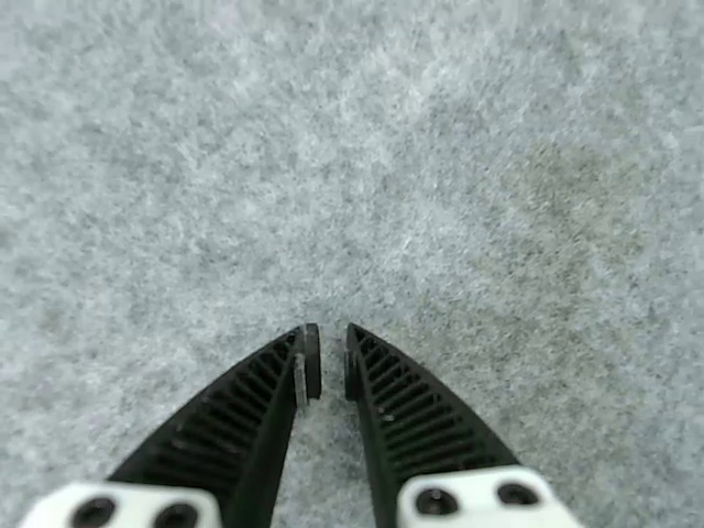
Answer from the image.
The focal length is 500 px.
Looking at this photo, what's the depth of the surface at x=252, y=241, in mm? 124 mm
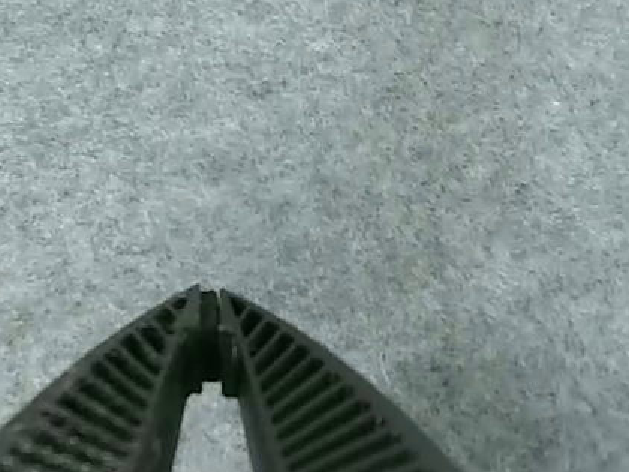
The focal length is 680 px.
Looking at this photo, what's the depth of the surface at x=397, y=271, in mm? 196 mm
